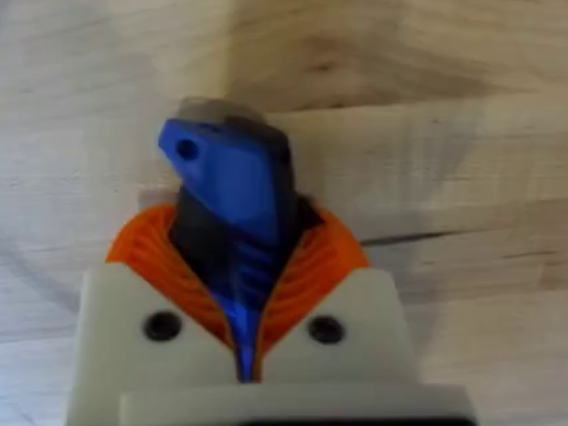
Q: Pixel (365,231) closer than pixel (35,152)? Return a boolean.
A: False
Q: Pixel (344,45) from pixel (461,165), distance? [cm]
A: 7.4 centimeters.
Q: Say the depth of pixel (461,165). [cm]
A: 21.9 centimeters.
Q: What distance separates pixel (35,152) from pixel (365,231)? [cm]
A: 14.1 centimeters.
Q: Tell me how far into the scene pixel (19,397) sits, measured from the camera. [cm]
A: 22.1 centimeters.
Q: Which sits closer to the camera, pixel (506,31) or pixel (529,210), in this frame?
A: Pixel (506,31).
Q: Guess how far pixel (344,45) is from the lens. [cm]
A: 19.1 centimeters.
